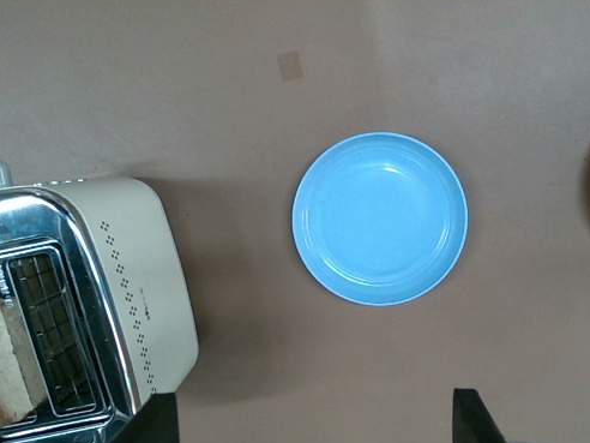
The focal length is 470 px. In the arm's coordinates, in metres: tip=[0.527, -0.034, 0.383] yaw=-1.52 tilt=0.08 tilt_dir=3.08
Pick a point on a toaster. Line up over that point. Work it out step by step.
Toaster: at (78, 252)
Where the gripper would land: (342, 224)
Gap right in the picture ≈ -0.208 m
Gap up in the picture ≈ 0.010 m, ignoring height (the point only appears below the landing spot because of the viewpoint)
Picture right, in the arm's axes = (cos(yaw), sin(yaw)) = (cos(-1.52), sin(-1.52)) = (0.051, -0.999)
Picture up, in the arm's axes = (-sin(yaw), cos(yaw)) = (0.999, 0.051)
Move = gap right * picture right + gap up * picture up = -0.208 * (0.051, -0.999) + 0.010 * (0.999, 0.051) = (-0.001, 0.208) m
Target = tip + move = (0.527, -0.034) + (-0.001, 0.208) = (0.526, 0.174) m
Length of the move = sqrt((-0.001)^2 + 0.208^2) = 0.208 m
Lined up already (within 0.02 m)? 0.208 >= 0.02, so no
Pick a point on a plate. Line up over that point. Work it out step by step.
Plate: at (380, 204)
Where the gripper would land: (342, 224)
Gap right in the picture ≈ 0.045 m
Gap up in the picture ≈ 0.022 m
Picture right, in the arm's axes = (cos(yaw), sin(yaw)) = (cos(-1.52), sin(-1.52)) = (0.051, -0.999)
Picture up, in the arm's axes = (-sin(yaw), cos(yaw)) = (0.999, 0.051)
Move = gap right * picture right + gap up * picture up = 0.045 * (0.051, -0.999) + 0.022 * (0.999, 0.051) = (0.024, -0.044) m
Target = tip + move = (0.527, -0.034) + (0.024, -0.044) = (0.551, -0.078) m
Length of the move = sqrt(0.024^2 + (-0.044)^2) = 0.050 m
Lined up already (within 0.02 m)? 0.050 >= 0.02, so no
